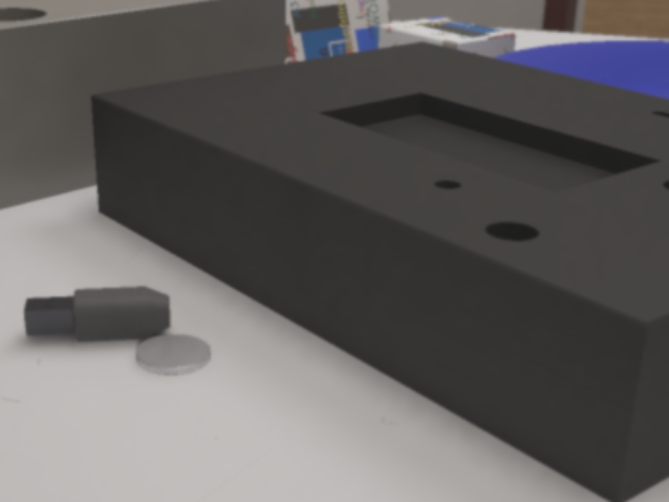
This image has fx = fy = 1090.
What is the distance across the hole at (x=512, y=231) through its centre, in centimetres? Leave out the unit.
1.2

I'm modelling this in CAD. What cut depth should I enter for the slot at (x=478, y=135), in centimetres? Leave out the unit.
0.7

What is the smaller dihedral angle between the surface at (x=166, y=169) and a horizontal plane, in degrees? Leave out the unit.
90

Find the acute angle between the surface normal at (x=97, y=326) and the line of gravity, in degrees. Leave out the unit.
89

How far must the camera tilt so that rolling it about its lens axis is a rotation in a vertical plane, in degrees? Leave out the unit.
22

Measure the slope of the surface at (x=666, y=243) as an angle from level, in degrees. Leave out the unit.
0

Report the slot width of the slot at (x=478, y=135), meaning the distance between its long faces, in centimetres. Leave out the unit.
4.2

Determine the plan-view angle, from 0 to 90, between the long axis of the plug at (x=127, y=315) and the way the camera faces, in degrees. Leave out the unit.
80

